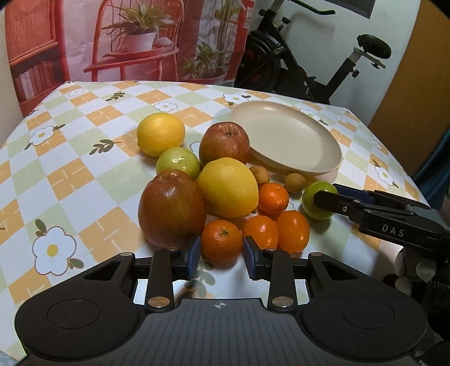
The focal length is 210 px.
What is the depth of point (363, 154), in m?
0.376
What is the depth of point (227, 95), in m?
0.428
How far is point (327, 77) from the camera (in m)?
1.165
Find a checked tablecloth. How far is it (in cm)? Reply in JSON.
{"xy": [84, 157], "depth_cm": 24.1}
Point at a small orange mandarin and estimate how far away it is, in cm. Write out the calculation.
Pixel: (221, 240)
Opposite edges: (221, 219), (221, 263)
Apparent size = 263 - 219 = 44 px
Physical size: about 3.8 cm
Distance = focal length * physical size / apparent size = 210 * 3.8 / 44 = 18.1 cm
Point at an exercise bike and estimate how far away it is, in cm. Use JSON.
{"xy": [291, 64], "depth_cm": 106.4}
